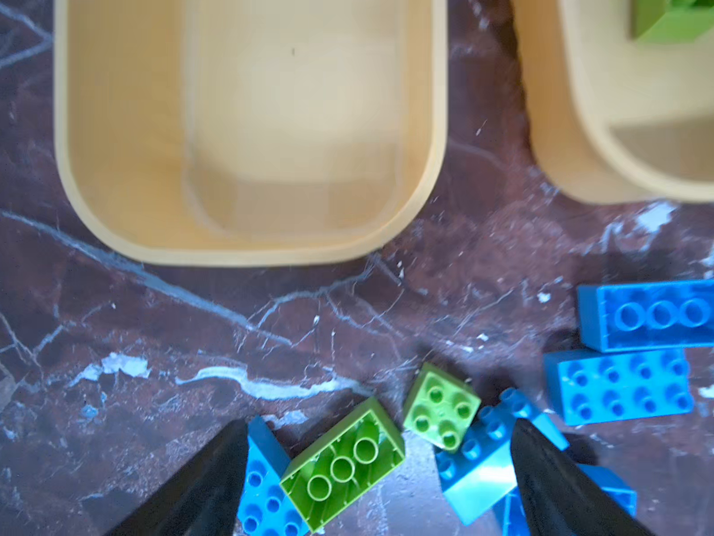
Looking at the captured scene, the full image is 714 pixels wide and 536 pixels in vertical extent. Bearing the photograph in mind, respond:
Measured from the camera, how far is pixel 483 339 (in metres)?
0.18

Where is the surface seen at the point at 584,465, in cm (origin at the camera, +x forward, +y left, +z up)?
(16.4, -13.1, -10.6)

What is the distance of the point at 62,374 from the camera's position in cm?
21.1

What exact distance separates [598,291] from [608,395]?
51 millimetres

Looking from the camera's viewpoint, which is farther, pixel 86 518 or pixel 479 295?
pixel 86 518

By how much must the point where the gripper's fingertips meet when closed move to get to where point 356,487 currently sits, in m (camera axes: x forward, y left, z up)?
(0.072, 0.006, -0.062)

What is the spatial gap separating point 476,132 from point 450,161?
2.3 centimetres

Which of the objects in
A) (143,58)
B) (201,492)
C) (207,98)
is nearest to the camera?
(201,492)

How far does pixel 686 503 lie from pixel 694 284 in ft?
0.40

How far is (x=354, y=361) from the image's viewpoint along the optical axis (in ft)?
0.61

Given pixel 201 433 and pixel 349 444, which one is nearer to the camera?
pixel 349 444

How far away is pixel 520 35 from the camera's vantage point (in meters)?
0.17

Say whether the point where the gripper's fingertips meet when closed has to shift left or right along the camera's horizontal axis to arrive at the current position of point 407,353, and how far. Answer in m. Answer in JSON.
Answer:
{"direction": "right", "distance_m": 0.025}

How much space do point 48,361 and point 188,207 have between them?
13.6cm

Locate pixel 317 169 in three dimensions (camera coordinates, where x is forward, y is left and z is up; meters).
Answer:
(0.187, 0.023, 0.057)

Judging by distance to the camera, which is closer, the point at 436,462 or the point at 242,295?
the point at 436,462

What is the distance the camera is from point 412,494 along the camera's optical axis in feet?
0.59

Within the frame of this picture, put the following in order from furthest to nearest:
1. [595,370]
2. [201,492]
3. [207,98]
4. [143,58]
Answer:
[207,98], [143,58], [595,370], [201,492]

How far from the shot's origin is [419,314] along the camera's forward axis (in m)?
0.18

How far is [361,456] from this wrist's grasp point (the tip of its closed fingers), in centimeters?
8.4

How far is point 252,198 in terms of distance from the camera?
0.19 m

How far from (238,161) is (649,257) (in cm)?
25.3

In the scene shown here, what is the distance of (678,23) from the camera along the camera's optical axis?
14.3 cm

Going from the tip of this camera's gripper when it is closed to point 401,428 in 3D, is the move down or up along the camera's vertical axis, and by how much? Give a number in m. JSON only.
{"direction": "down", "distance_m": 0.041}

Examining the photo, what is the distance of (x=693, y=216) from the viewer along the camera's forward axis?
16.1cm

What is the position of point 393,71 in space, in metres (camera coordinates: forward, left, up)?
(0.179, -0.022, 0.110)
